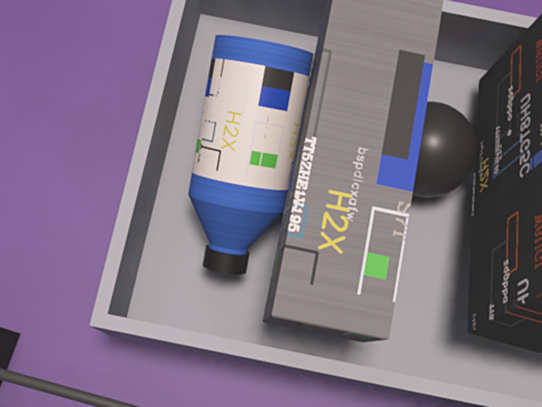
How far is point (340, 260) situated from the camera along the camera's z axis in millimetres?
434

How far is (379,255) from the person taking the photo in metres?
0.437

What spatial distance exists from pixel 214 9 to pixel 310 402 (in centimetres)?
29.6

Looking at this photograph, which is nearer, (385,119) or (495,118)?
(385,119)

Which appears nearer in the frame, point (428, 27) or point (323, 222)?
point (323, 222)

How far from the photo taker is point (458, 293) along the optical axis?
0.552 metres

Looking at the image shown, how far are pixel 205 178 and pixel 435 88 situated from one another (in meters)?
0.207

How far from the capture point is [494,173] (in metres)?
0.500

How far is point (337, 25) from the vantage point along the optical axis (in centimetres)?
46.2

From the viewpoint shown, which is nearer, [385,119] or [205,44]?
[385,119]

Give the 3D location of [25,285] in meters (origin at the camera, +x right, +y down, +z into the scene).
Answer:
(-0.172, 0.057, 0.545)

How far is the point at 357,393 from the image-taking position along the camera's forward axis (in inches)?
21.06

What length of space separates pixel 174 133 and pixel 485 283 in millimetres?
248

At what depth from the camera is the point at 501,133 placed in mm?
506

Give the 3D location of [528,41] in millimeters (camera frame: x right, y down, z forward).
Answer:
(168, -105, 506)

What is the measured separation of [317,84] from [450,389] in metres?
0.198

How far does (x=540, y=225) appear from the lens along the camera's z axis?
428mm
